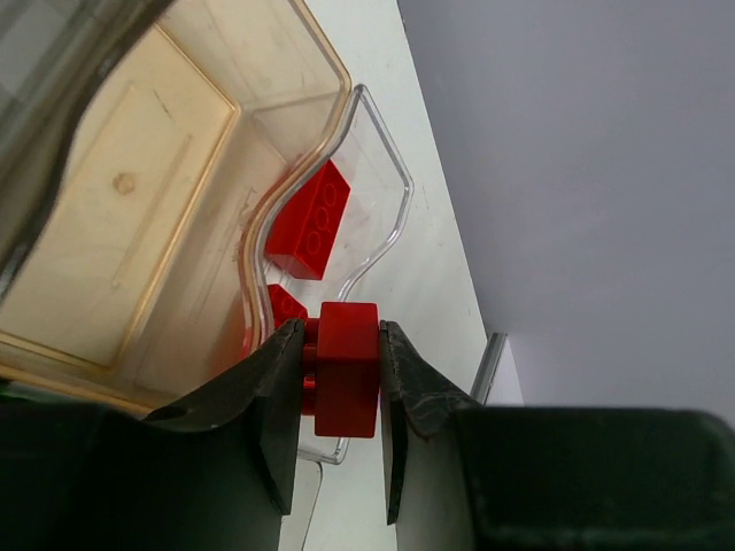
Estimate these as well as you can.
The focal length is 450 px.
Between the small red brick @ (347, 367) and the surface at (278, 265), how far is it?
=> Roughly 5.5 inches.
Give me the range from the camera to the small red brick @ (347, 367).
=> The depth is 5.0 inches.
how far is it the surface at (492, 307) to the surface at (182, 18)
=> About 21.6 inches apart.
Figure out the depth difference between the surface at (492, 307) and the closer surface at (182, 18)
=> About 17.9 inches.
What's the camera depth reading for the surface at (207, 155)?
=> Its depth is about 8.5 inches.
